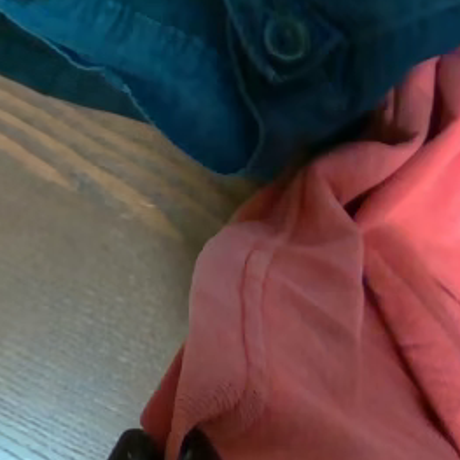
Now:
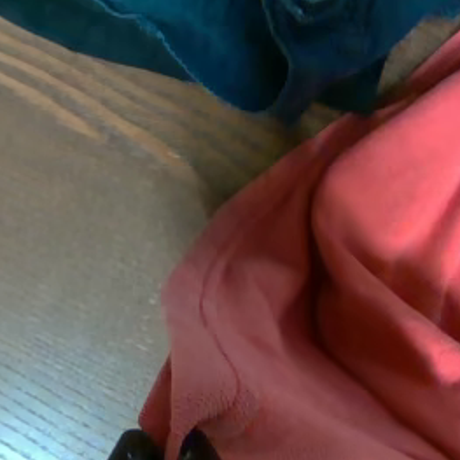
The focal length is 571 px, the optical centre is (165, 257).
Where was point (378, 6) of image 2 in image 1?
[356, 63]
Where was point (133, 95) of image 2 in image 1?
[105, 140]
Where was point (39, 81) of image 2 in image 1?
[7, 125]
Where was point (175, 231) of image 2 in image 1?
[148, 285]
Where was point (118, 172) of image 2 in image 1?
[88, 221]
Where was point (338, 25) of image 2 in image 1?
[313, 84]
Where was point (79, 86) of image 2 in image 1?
[49, 131]
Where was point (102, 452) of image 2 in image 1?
out of view
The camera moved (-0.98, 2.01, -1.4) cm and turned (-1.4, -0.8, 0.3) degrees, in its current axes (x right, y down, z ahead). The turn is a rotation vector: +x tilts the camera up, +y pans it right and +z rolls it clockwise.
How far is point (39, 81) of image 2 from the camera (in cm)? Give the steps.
Match in image 1: (7, 125)
Lens distortion: small
With the camera's turn undone = (7, 125) rotated by (1.4, 0.8, -0.3) degrees = (14, 112)
Disparity in y = 112 - 81 = 31 px
Pixels from centre = 112 - 257 = -145 px
Depth = (focal length * move down - pixels from centre * move ahead) / disparity = (571 * 2.01 - (-145) * (-1.4)) / 31 = (1147.71 - 203) / 31 = 944.71 / 31 = 30.5 cm
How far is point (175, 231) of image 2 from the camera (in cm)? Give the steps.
Match in image 1: (148, 285)
Lens distortion: small
With the camera's turn undone = (148, 285) rotated by (1.4, 0.8, -0.3) degrees = (156, 271)
Disparity in y = 271 - 231 = 40 px
Pixels from centre = 271 - 257 = 14 px
Depth = (focal length * move down - pixels from centre * move ahead) / disparity = (571 * 2.01 - 14 * (-1.4)) / 40 = (1147.71 - (-19.6)) / 40 = 1167.31 / 40 = 29.2 cm
